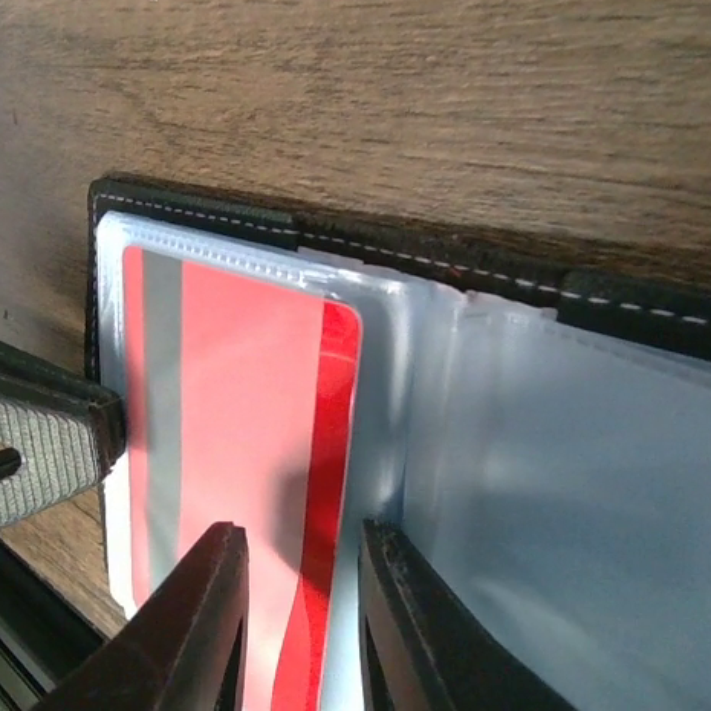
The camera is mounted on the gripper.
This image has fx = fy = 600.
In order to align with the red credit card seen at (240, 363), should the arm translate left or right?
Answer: left
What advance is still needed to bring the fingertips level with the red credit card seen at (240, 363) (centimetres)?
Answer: 1.4 cm
